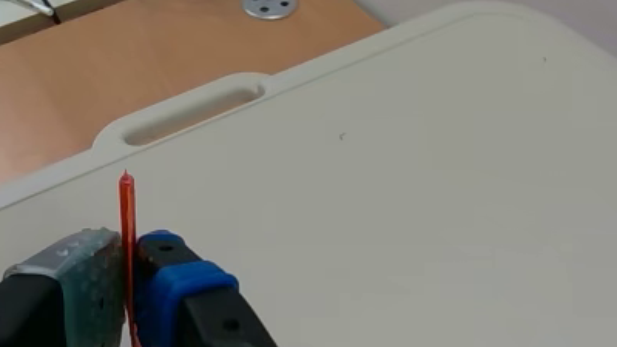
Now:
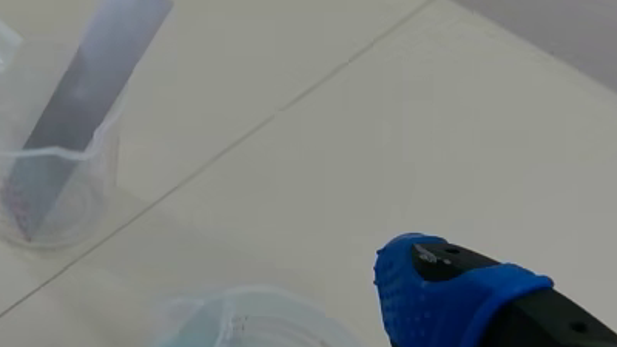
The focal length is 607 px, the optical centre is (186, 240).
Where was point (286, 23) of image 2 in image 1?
[590, 255]
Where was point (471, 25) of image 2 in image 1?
out of view
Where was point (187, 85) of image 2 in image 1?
out of view
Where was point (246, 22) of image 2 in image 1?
[526, 245]
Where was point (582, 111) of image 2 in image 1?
out of view
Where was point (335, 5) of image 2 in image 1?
out of view
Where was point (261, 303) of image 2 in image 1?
out of view
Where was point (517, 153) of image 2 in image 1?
out of view
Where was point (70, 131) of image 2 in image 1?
out of view
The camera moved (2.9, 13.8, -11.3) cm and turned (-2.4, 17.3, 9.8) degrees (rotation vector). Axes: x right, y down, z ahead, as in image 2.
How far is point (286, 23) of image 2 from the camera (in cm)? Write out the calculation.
Same point in image 1: (590, 255)
Lens distortion: too large to triangulate
Depth ≈ 48.0 cm
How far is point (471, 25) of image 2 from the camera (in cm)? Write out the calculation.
Same point in image 1: out of view, so can't triangulate
Depth ≈ 49.8 cm
